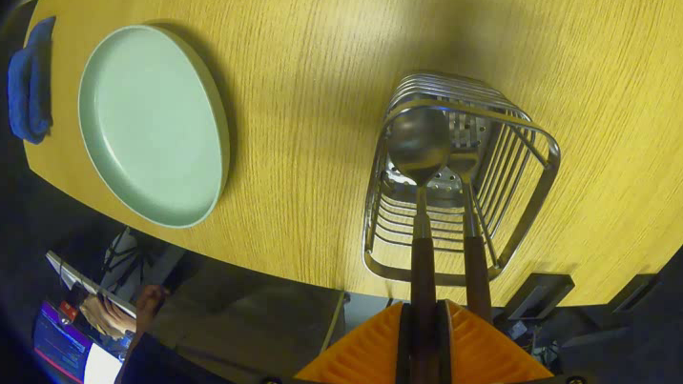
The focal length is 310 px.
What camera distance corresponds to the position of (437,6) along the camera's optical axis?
0.527 feet

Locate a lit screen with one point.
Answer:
(72, 352)

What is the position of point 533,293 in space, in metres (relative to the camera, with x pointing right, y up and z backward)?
(0.204, -0.134, -0.282)

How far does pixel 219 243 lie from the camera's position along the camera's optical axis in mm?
346

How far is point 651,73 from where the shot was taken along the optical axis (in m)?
0.14

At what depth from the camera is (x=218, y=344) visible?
0.37m

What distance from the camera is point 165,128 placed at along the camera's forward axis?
0.851 feet

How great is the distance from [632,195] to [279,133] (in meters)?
0.33

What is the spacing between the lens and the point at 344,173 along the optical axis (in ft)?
0.83

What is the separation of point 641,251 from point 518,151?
0.832 ft

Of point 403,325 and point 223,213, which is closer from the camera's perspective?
point 403,325

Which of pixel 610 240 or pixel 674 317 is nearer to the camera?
pixel 610 240

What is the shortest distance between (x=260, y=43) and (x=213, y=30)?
0.159ft

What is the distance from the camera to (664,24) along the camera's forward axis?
0.340ft

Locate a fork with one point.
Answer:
[465, 170]

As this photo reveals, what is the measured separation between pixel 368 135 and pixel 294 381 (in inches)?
7.58

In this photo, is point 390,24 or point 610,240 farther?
point 610,240

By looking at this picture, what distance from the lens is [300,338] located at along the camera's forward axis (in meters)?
0.42

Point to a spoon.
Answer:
(421, 143)

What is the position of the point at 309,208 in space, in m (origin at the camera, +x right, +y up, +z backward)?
(-0.030, -0.017, -0.283)
